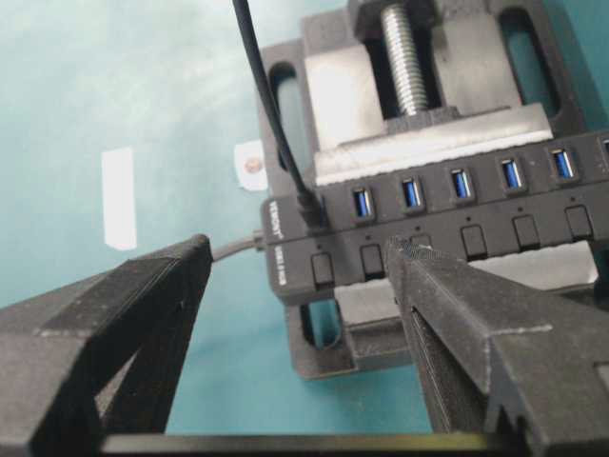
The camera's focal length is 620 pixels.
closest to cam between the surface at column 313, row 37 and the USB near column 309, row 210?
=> the USB near column 309, row 210
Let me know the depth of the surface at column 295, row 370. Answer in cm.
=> approximately 29.4 centimeters
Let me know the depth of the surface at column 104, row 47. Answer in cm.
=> approximately 38.6 centimeters
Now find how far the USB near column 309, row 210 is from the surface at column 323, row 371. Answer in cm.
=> approximately 8.6 centimeters
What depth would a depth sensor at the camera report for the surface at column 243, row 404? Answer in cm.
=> approximately 30.3 centimeters
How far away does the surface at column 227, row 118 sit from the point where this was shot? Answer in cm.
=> approximately 35.4 centimeters
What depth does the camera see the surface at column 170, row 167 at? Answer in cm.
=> approximately 35.1 centimeters
